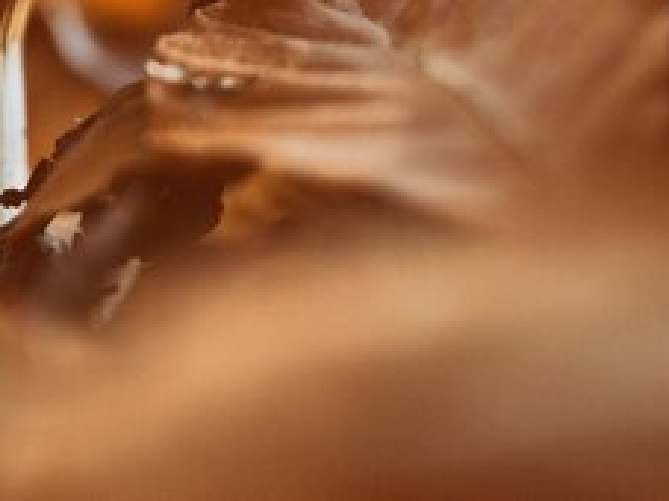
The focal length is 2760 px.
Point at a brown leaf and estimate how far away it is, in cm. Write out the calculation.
Pixel: (402, 75)
Edges: (42, 175), (667, 27)
Apparent span = sqrt((667 - 42)^2 + (175 - 27)^2) = 642 px
True span ≈ 4.8 cm
Depth = focal length * true span / apparent span = 2760 * 4.8 / 642 = 20.6 cm
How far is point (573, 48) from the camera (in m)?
0.203
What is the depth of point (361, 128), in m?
0.202
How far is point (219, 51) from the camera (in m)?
0.216
